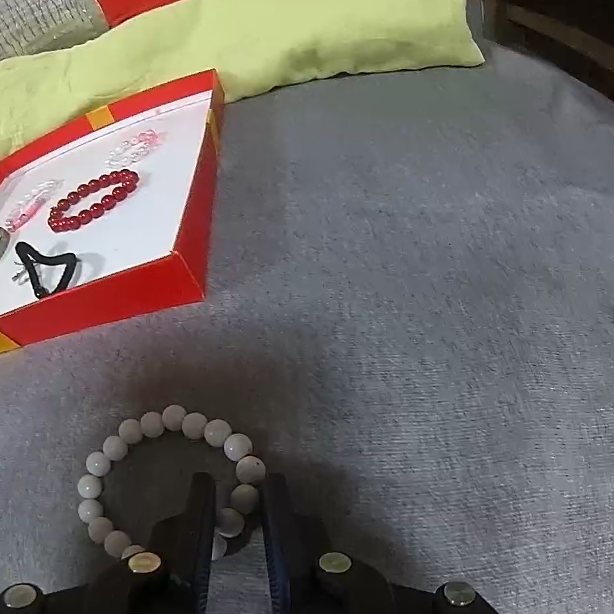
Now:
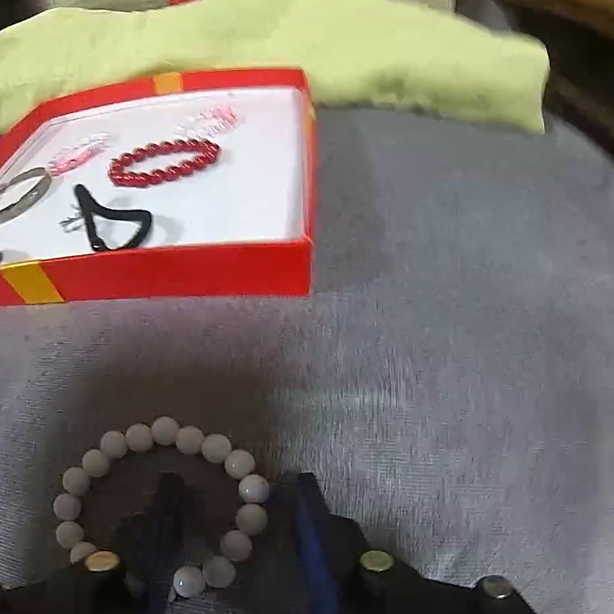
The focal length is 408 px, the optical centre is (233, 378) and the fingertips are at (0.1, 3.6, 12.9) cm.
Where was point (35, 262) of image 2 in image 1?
out of view
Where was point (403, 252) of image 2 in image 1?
[301, 232]
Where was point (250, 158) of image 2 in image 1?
[163, 176]
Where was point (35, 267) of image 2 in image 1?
out of view
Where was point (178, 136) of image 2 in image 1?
[105, 171]
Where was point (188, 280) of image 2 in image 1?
[104, 309]
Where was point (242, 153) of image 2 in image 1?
[157, 173]
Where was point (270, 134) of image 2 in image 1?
[183, 147]
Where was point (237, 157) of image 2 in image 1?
[154, 178]
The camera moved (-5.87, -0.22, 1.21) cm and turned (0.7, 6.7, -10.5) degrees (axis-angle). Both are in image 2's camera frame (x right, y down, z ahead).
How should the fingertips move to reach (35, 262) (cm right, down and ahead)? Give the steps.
In image 1: out of view, so can't triangulate
Depth by eye ≈ 15.8 cm
Right of the camera ≈ -8.7 cm
Down from the camera ≈ -5.1 cm
Offset = (right, down, depth) − fingertips = (-8.7, -5.1, 15.8) − (0.1, 3.6, 12.9) = (-8.8, -8.7, 2.9) cm
Between the fingers? no
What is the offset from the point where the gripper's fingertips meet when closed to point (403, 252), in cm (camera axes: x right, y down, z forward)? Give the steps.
In image 1: (301, 232)
Lens distortion: too large to triangulate
Depth by eye ≈ 18.1 cm
Right of the camera ≈ 8.3 cm
Down from the camera ≈ -6.2 cm
Offset = (right, down, depth) − fingertips = (8.3, -6.2, 18.1) − (0.1, 3.6, 12.9) = (8.2, -9.8, 5.2) cm
Between the fingers? no
